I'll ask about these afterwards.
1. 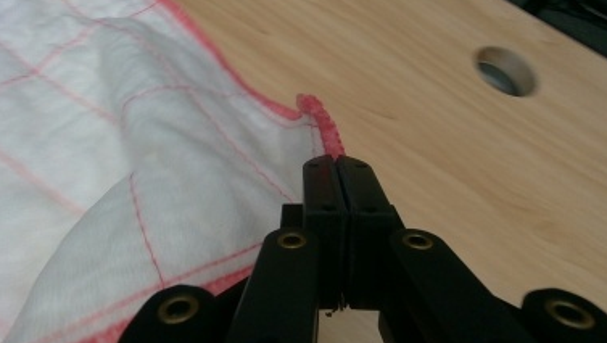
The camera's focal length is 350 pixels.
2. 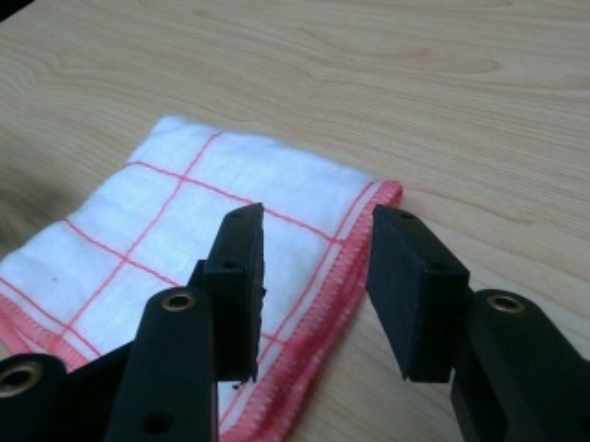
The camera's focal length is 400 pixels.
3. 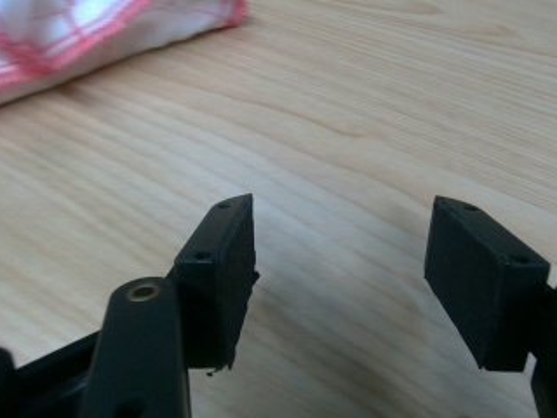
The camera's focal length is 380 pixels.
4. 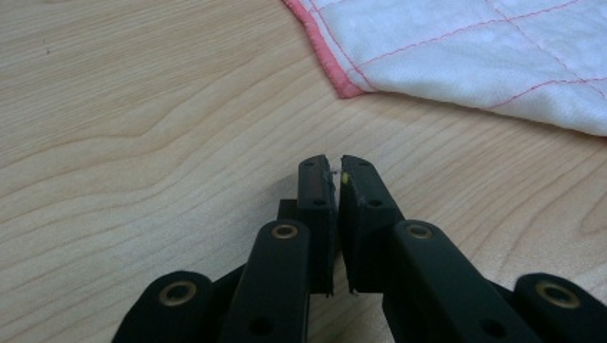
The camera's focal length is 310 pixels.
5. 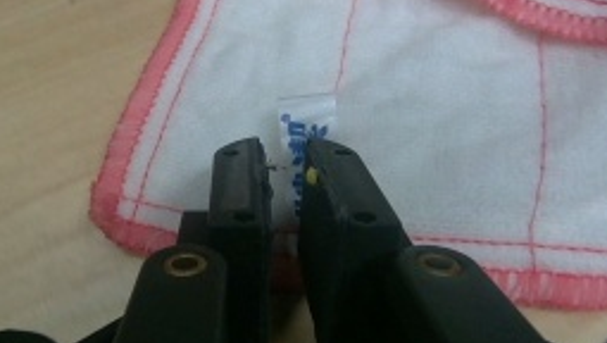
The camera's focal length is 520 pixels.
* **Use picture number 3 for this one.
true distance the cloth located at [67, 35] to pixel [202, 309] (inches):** 6
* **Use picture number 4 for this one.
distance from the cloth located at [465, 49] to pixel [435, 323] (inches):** 5
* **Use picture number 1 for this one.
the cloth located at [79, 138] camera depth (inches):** 7
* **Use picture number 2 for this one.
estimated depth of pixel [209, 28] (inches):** 13
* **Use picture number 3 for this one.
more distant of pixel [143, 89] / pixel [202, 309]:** pixel [143, 89]
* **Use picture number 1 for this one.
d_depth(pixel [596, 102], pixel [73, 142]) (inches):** 4
